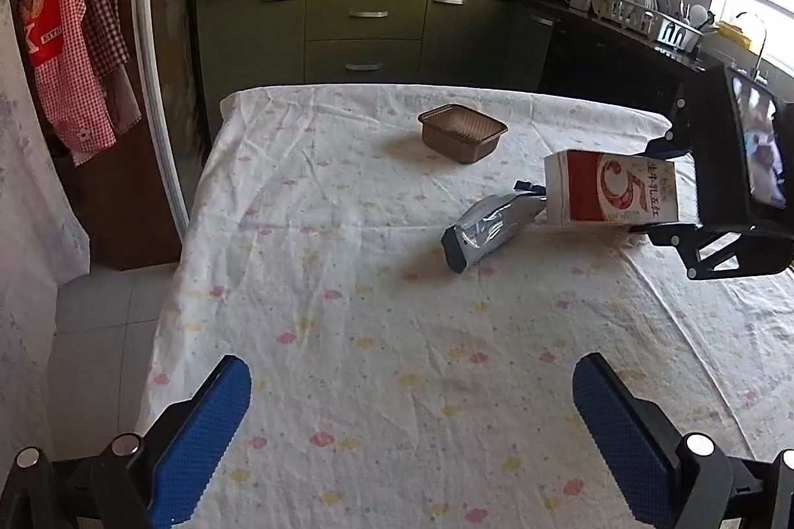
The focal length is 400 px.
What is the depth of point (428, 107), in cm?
40.9
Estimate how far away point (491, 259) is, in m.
0.26
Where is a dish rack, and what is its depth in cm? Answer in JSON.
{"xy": [649, 18], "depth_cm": 105.0}
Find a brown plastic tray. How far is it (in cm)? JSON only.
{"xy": [463, 135], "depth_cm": 35.0}
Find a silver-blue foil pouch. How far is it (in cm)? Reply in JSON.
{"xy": [492, 230], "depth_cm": 25.2}
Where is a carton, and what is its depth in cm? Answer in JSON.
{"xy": [612, 194], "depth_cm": 25.8}
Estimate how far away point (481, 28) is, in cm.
144.2
